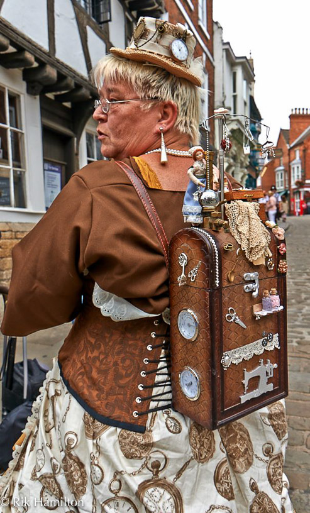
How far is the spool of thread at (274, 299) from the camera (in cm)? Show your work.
Edge pixels: (272, 288), (276, 308)
Actual span ≈ 6.2 cm
Span in the image = √((276 − 272)² + (308 − 288)²) = 20 px
Focal length ≈ 390 px
Distance from the camera = focal length × actual span ÷ span in the image = 390 × 6.2 ÷ 20 = 120.9 cm
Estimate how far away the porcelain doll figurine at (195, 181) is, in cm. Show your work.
Edge pixels: (199, 146), (192, 225)
Actual span ≈ 23.5 cm
Span in the image = √((199 − 192)² + (225 − 146)²) = 79 px
Distance from the camera = focal length × actual span ÷ span in the image = 390 × 23.5 ÷ 79 = 116.0 cm
